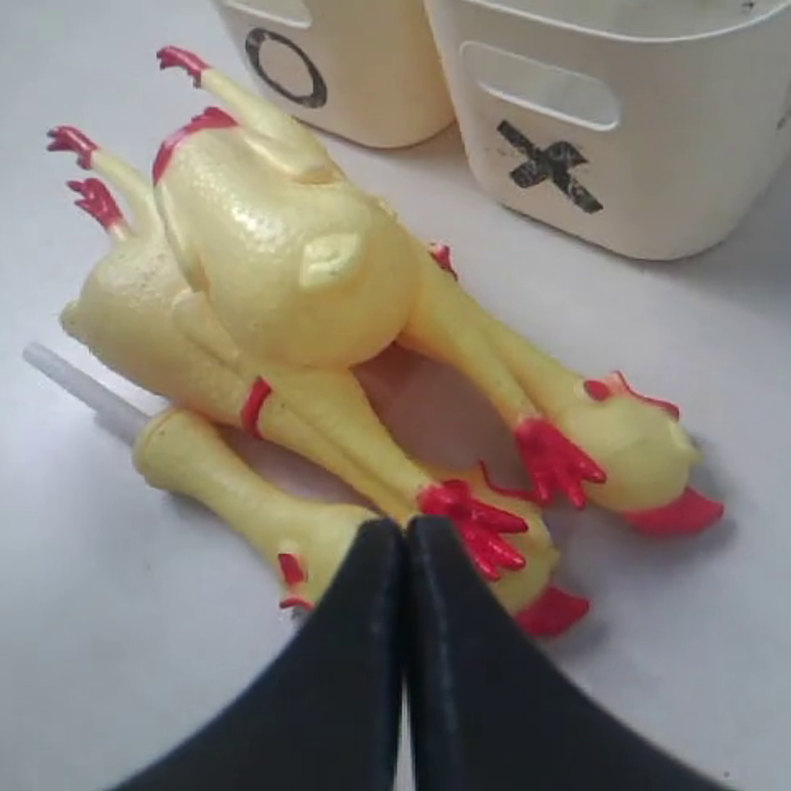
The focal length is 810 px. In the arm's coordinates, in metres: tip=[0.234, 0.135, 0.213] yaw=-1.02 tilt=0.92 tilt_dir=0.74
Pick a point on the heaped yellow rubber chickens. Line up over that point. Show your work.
Heaped yellow rubber chickens: pixel (294, 280)
Where the gripper would land: (528, 747)
Offset right in the picture ≈ -0.063 m
Offset up in the picture ≈ 0.138 m
Picture right, in the arm's axes = (cos(yaw), sin(yaw)) = (cos(-1.02), sin(-1.02)) = (0.523, -0.852)
Picture up, in the arm's axes = (-sin(yaw), cos(yaw)) = (0.852, 0.523)
Move = offset right * picture right + offset up * picture up = -0.063 * (0.523, -0.852) + 0.138 * (0.852, 0.523) = (0.085, 0.126) m
Target = tip + move = (0.234, 0.135) + (0.085, 0.126) = (0.319, 0.261) m
Length of the move = sqrt(0.085^2 + 0.126^2) = 0.152 m
Lined up before the move (within 0.02 m)? 0.152 >= 0.02, so no
